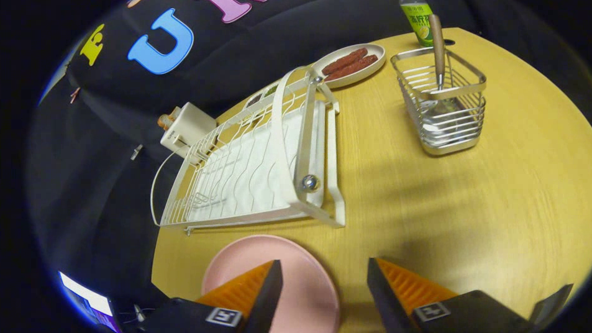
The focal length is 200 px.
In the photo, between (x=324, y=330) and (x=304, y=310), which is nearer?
(x=324, y=330)

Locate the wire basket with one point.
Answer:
(450,112)

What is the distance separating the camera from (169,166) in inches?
36.64

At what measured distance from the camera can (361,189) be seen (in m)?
0.23

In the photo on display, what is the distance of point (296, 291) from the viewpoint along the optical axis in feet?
0.62

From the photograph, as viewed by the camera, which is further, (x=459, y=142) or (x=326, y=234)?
(x=326, y=234)

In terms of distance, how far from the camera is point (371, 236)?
0.18 meters

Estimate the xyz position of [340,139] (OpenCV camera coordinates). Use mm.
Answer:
(66, -47, 299)

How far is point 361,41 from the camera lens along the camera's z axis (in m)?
0.53

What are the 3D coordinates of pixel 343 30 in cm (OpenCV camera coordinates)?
(13.1, -51.7, 50.5)

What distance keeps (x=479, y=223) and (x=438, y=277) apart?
0.07 meters

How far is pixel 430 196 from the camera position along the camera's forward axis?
0.17 metres

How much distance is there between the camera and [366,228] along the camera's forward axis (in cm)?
19.3

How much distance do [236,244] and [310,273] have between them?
130 mm

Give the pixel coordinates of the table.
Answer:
(512, 198)

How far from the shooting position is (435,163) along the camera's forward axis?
182 mm

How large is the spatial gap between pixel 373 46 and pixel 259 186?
1.400ft

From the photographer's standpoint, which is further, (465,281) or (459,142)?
(459,142)

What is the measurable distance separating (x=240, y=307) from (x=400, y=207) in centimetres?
17.7
